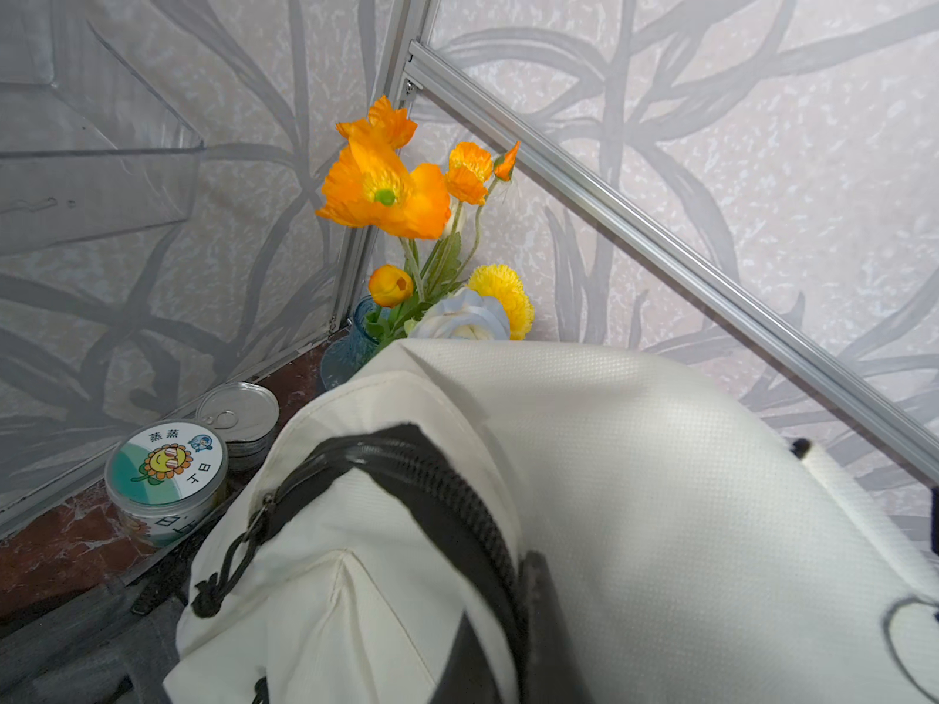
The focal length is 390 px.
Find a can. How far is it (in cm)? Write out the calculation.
Position in the image: (166, 470)
Edge pixels: (135, 434), (199, 519)
Size in the image = sqrt((199 - 135)**2 + (519 - 434)**2) = 106 px
Actual size ~ 9.5 cm
Depth = focal length * actual size / size in the image = 390 * 9.5 / 106 = 35.0 cm
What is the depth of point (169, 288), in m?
0.406
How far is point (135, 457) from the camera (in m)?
0.349
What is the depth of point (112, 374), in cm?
40.7
